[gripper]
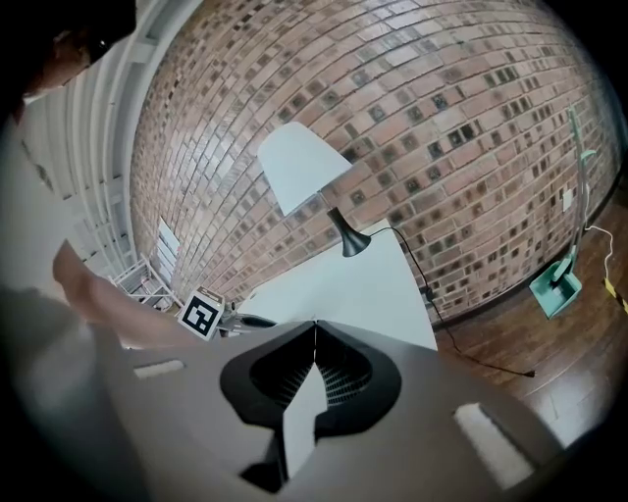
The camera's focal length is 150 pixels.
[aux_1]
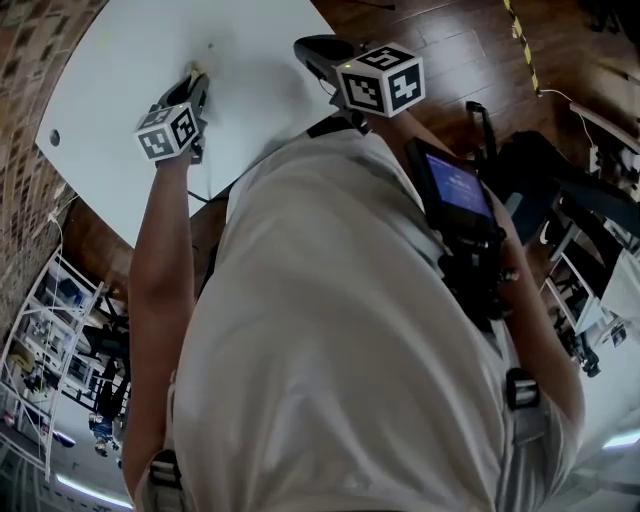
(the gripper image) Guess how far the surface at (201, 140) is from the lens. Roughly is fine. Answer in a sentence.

From the lens, the surface at (201, 140) is about 0.48 m away.

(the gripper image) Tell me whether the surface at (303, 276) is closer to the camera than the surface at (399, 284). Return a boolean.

false

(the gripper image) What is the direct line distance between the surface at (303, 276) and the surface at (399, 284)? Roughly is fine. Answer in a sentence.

The distance from the surface at (303, 276) to the surface at (399, 284) is 0.34 m.

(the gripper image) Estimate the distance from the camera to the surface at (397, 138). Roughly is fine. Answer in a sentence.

The camera depth at the surface at (397, 138) is 0.34 m.

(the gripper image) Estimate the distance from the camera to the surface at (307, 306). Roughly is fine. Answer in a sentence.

Seen from the camera, the surface at (307, 306) lies at a depth of 0.34 m.

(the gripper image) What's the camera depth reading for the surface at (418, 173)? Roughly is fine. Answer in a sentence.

The camera's distance to the surface at (418, 173) comes out to 0.37 m.

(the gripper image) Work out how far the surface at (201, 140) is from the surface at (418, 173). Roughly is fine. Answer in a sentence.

A straight line from the surface at (201, 140) to the surface at (418, 173) would be 0.87 m long.

